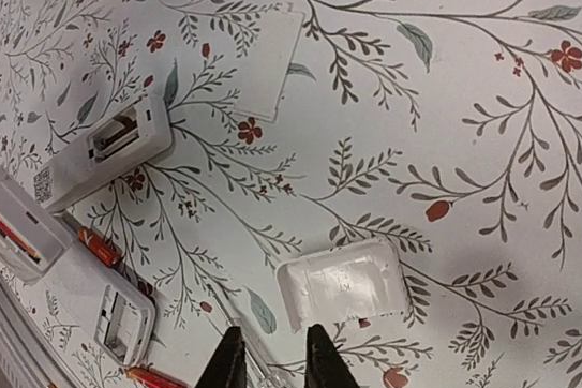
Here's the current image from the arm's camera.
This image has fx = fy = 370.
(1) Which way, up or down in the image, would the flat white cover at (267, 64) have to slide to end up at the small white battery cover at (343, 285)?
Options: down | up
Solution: down
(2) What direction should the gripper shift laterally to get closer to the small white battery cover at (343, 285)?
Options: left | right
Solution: right
